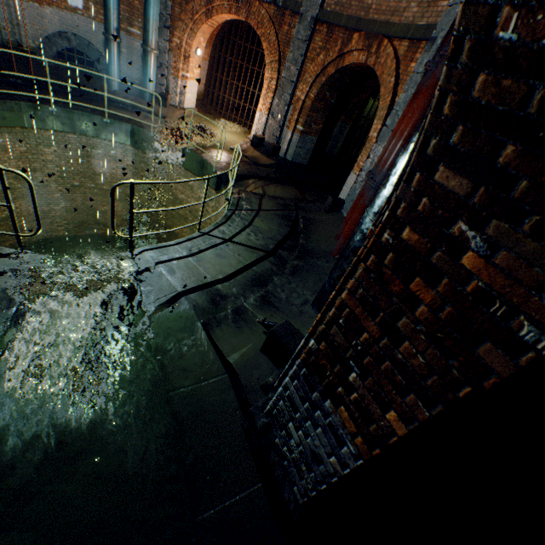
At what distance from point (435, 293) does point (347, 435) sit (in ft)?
3.96

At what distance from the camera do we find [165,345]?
143 inches

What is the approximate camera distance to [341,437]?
1927 mm

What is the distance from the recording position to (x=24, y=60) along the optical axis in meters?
9.55

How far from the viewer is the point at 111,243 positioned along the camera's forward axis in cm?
1245

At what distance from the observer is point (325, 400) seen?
2064 millimetres

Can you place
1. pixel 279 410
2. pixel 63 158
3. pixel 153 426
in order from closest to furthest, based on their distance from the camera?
pixel 279 410 → pixel 153 426 → pixel 63 158

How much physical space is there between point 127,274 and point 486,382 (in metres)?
4.57

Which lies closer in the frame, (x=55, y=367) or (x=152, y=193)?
(x=55, y=367)

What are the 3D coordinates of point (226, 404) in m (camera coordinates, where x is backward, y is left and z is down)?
(-3.25, 0.55, 1.57)

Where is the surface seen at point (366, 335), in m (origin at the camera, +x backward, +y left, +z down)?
(-1.71, -0.59, 0.39)

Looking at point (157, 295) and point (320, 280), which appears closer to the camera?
point (157, 295)

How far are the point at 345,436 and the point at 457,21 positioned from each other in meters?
2.19

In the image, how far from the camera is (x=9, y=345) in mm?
3146

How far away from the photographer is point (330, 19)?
8547mm

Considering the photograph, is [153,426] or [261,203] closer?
[153,426]

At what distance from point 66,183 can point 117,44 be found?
5.55m

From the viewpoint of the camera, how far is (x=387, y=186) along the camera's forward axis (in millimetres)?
3322

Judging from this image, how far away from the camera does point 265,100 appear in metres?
10.8

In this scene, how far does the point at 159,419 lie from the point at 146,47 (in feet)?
42.3

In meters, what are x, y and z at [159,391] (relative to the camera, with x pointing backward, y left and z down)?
(-3.29, 1.36, 1.44)

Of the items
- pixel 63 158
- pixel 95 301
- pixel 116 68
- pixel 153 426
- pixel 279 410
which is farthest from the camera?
pixel 116 68

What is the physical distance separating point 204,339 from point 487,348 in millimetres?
3328
